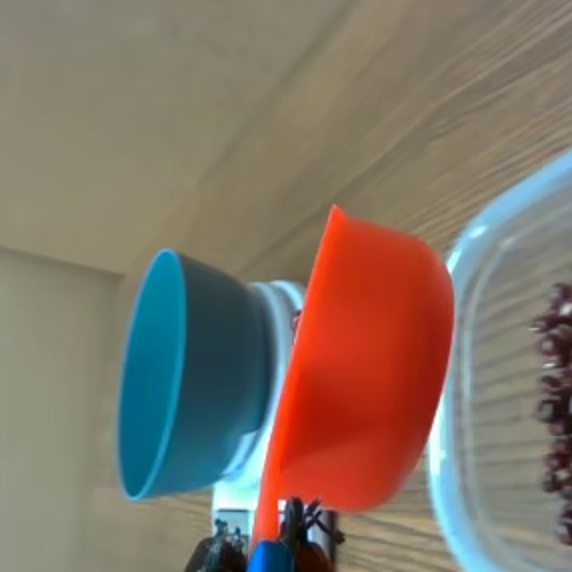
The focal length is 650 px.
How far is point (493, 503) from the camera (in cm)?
19.2
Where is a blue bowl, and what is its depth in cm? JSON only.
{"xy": [195, 367], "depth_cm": 36.4}
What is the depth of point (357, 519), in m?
0.364
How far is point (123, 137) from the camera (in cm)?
70.9
